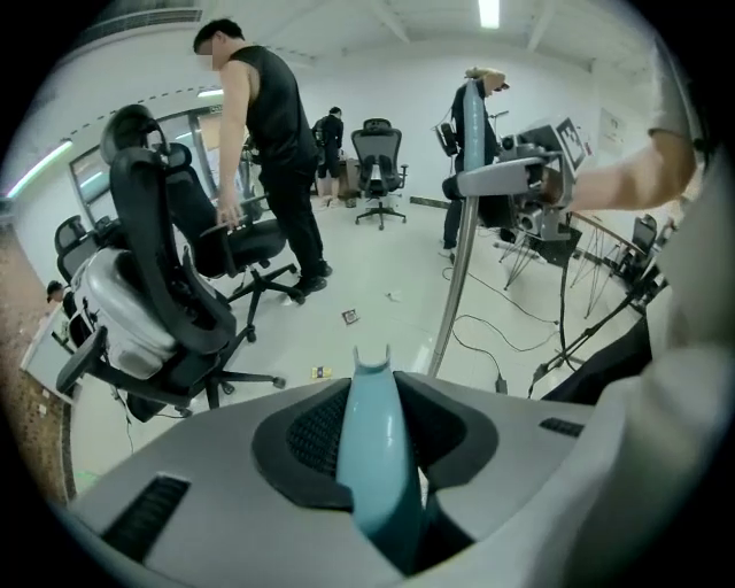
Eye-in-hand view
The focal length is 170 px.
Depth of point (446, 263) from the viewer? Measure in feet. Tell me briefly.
Approximately 4.8ft.
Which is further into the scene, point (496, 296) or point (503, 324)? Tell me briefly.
Point (496, 296), I'd say.
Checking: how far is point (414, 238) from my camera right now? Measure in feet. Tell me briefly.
6.0ft from the camera.
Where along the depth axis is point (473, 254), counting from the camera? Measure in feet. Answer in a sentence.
It's roughly 5.2ft from the lens.
